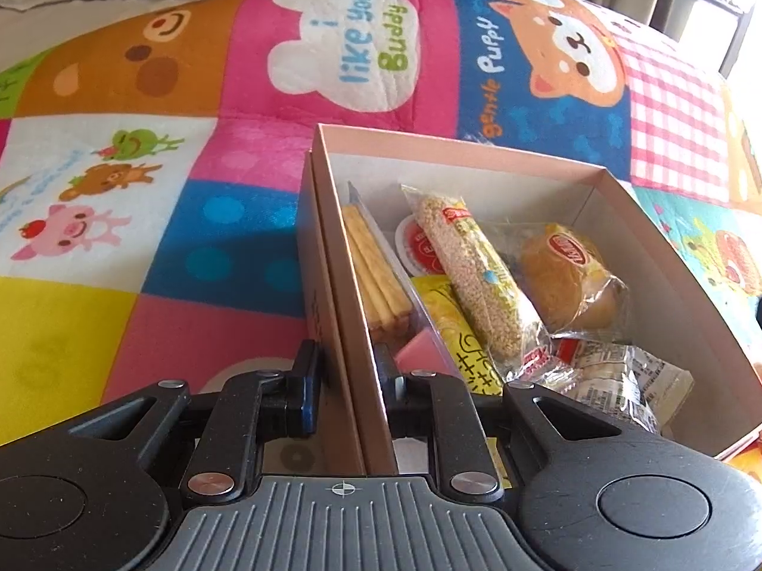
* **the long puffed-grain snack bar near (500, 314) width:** 1.0 inches
